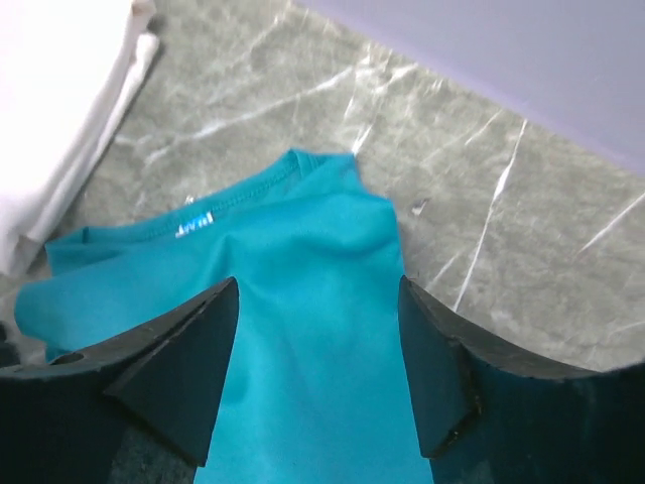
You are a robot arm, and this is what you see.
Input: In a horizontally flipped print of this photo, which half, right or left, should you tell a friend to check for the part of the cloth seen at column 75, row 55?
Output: right
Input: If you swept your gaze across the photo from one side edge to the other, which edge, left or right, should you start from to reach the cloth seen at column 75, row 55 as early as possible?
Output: left
